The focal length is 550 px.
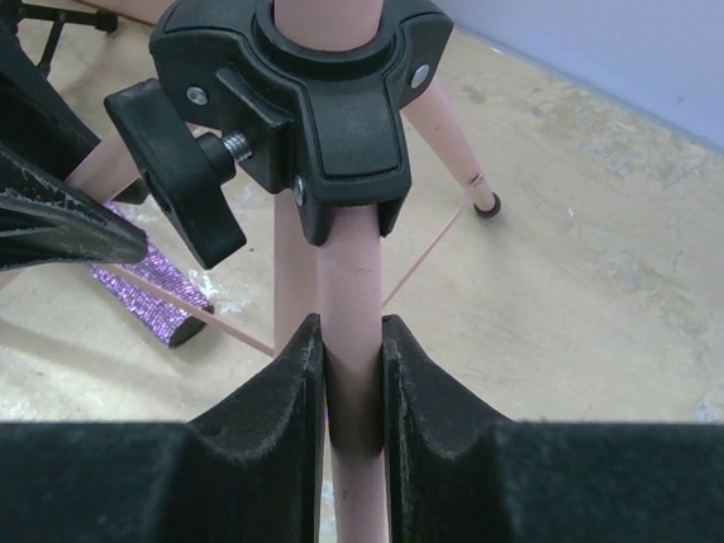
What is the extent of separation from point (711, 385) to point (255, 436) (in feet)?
1.33

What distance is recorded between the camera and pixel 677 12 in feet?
1.49

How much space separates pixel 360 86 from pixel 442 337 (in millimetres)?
285

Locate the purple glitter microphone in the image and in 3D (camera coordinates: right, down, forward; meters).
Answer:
(147,312), at (-0.127, 0.024, 0.325)

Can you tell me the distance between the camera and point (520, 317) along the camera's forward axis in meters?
0.38

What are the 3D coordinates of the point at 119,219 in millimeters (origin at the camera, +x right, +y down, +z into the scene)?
(-76, -16, 172)

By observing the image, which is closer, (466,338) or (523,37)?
(466,338)

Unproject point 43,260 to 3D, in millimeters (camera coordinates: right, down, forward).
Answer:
(-99, -4, 169)

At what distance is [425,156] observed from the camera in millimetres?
441

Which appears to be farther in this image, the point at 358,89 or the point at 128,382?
the point at 128,382

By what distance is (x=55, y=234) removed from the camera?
0.16 meters

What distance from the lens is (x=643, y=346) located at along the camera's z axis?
387 mm

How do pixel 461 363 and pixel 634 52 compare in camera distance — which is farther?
pixel 634 52

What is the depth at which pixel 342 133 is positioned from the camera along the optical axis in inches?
3.84

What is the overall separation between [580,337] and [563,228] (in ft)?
0.30

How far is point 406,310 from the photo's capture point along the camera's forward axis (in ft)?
1.23

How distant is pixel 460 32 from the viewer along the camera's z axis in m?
0.52

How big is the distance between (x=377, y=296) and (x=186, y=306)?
24.0 cm
